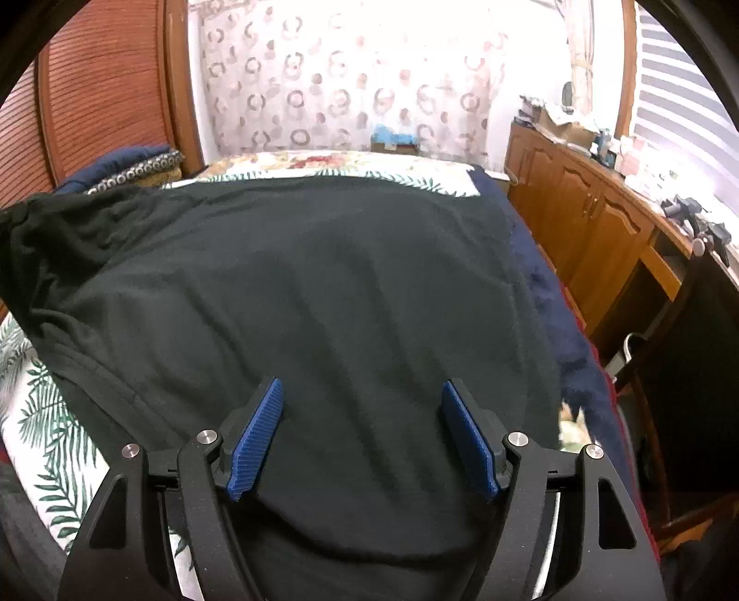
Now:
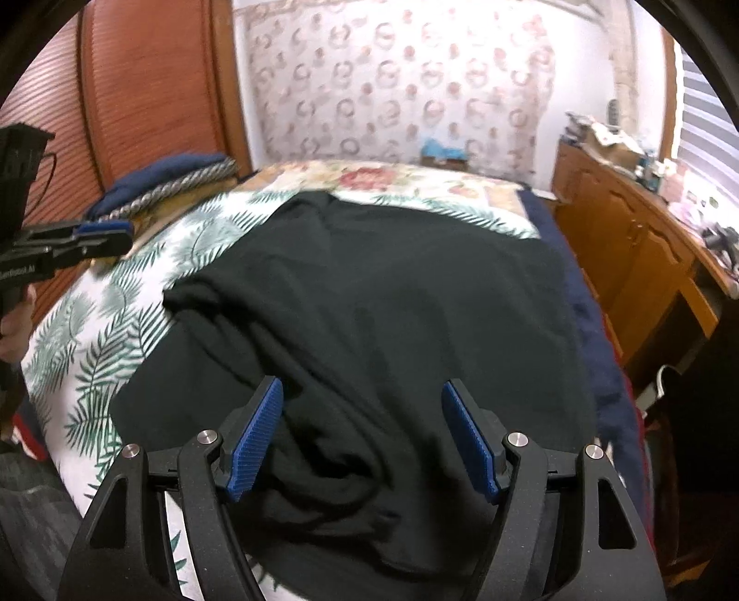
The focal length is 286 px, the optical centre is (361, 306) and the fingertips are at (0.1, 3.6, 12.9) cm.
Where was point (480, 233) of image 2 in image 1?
[415, 192]
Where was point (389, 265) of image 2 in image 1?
[316, 225]
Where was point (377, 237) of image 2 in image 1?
[310, 204]
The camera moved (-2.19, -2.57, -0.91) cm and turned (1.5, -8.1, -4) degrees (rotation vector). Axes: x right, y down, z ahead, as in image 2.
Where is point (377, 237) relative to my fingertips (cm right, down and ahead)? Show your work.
In image 1: (310, 204)
Lens distortion: too large to triangulate
Estimated depth ≈ 28.4 cm
Right of the camera = (x - centre x) × depth / focal length = (377 - 361) × 28.4 / 286 = 1.6 cm
Down from the camera = (y - centre y) × depth / focal length = (237 - 306) × 28.4 / 286 = -6.9 cm
From the fingertips = (right, down, depth) - fingertips = (1.6, -6.9, 28.4) - (0.1, 3.6, 12.9) = (1.5, -10.5, 15.5) cm
Between the fingers? no
